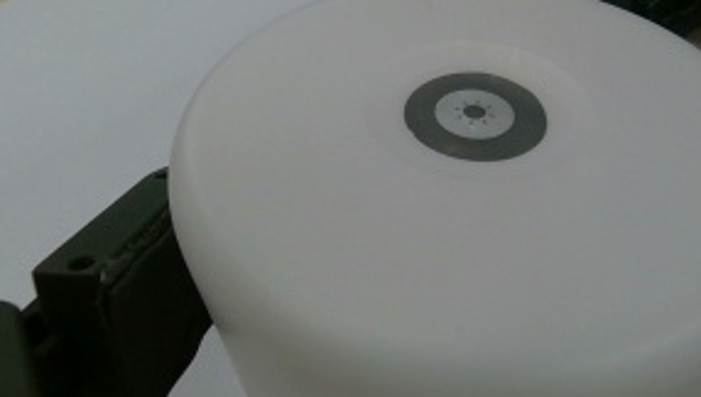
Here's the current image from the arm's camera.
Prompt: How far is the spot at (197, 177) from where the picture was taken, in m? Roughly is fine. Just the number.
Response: 0.06

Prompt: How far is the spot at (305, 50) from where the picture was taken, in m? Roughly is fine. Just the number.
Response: 0.08

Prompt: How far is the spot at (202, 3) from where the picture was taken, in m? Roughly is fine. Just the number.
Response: 0.36

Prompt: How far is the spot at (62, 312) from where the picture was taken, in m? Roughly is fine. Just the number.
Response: 0.07

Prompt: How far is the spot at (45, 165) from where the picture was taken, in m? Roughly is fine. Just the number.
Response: 0.26

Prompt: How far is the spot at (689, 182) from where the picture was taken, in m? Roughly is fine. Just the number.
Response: 0.06

